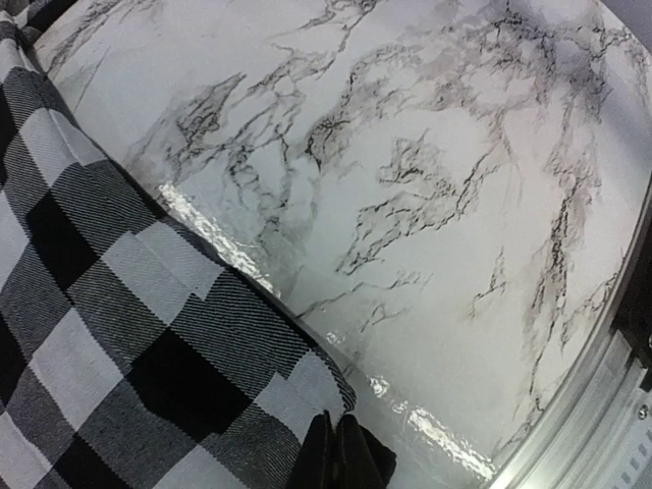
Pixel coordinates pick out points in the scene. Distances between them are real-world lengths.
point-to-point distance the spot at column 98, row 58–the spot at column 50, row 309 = 13 cm
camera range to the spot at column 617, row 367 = 14 cm
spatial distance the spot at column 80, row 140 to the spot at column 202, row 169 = 7 cm
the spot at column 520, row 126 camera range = 15 cm
